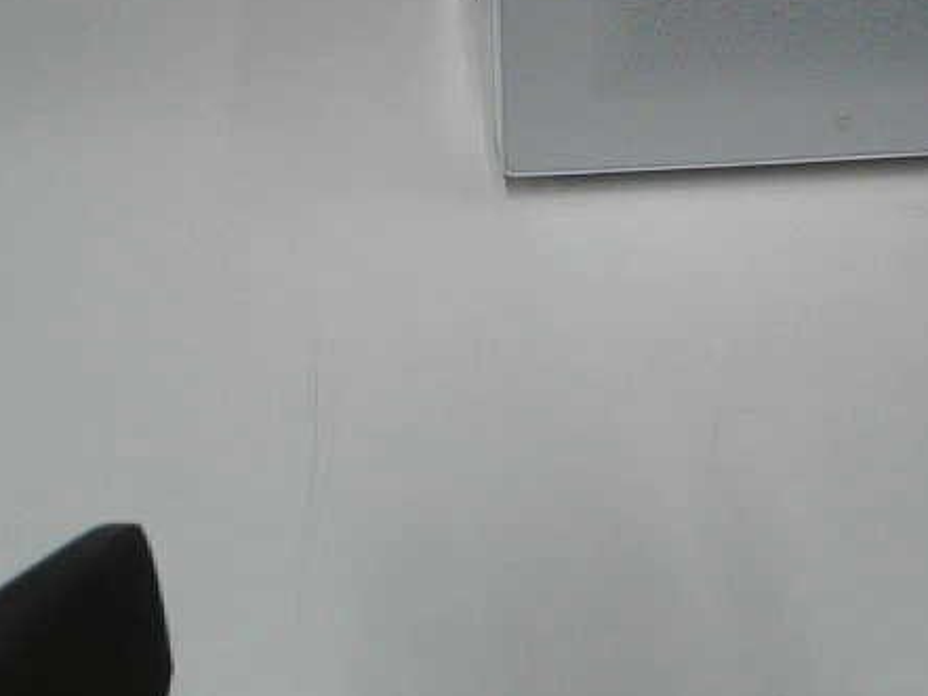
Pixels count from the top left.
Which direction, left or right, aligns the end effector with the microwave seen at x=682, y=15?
Right
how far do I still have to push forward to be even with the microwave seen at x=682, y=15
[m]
Approximately 0.389 metres
